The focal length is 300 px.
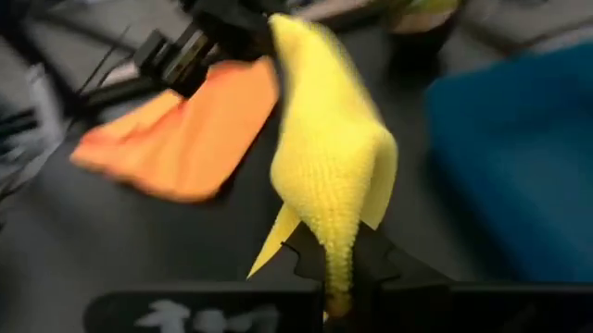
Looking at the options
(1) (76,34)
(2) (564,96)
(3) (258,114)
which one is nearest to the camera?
(2) (564,96)

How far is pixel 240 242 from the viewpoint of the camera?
0.966 feet

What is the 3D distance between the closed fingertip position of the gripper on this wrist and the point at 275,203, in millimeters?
212

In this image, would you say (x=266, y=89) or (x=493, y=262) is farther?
(x=266, y=89)

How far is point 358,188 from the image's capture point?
3.75 inches

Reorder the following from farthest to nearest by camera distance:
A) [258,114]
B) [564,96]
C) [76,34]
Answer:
1. [76,34]
2. [258,114]
3. [564,96]

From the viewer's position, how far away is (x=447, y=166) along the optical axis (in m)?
0.29

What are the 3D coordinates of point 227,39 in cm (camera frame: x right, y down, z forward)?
(-5.6, -10.2, 23.6)

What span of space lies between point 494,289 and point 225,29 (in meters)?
0.24

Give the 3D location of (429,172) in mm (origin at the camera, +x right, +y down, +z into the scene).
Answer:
(132, 4, 301)

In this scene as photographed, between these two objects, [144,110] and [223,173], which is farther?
[144,110]

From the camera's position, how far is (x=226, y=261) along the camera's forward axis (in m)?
0.28

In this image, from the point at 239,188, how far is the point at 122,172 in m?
0.17

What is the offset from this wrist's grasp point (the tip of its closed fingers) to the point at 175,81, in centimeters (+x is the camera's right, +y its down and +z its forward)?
(-11.5, -9.2, 14.5)

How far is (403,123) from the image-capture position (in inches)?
14.09

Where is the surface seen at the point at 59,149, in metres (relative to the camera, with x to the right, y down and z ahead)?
(-0.405, -0.032, 0.503)

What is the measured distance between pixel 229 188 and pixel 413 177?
202 millimetres

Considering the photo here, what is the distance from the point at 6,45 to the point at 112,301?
0.68 m

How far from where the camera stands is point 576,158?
27.2 cm

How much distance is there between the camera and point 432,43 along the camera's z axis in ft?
1.38

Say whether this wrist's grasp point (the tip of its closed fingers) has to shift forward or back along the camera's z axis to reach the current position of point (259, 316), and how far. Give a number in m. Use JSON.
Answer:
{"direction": "back", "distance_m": 0.073}

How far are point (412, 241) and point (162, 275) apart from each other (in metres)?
0.23

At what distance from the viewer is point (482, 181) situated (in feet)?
0.74

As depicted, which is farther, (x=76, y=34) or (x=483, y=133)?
(x=76, y=34)

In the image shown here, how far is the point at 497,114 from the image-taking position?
12.45 inches

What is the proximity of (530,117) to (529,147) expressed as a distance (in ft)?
0.15

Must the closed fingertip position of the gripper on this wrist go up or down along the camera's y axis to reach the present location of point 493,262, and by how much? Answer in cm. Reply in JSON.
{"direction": "down", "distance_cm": 5.4}
